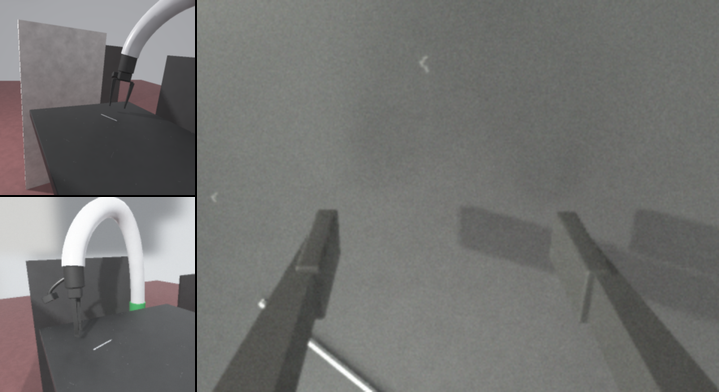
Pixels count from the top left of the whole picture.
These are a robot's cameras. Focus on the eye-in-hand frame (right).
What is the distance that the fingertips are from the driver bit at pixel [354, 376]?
10.0cm
